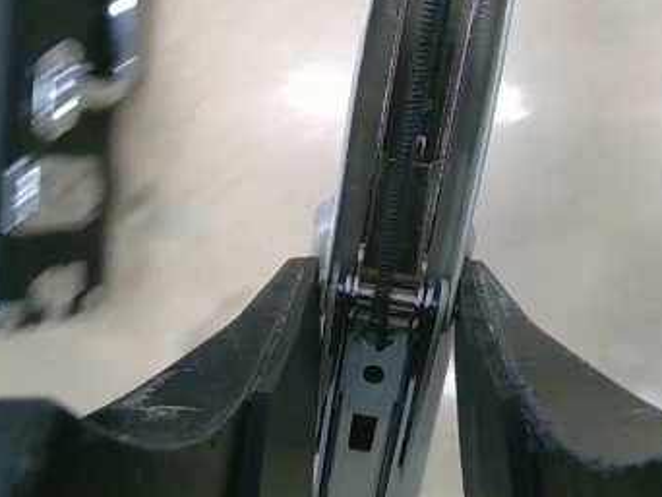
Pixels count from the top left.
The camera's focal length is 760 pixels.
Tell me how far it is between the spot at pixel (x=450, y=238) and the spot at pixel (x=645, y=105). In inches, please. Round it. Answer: Approximately 6 inches.
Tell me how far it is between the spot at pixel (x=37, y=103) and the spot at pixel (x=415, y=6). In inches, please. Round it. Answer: Approximately 9 inches.
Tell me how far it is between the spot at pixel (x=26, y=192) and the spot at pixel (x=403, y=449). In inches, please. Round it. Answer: Approximately 8 inches.
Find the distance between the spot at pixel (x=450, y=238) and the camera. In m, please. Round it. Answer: It's 0.13 meters away.
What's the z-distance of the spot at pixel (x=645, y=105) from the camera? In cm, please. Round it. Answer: The spot at pixel (x=645, y=105) sits about 23 centimeters away.
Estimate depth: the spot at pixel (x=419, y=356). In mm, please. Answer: It's roughly 135 millimeters from the lens.
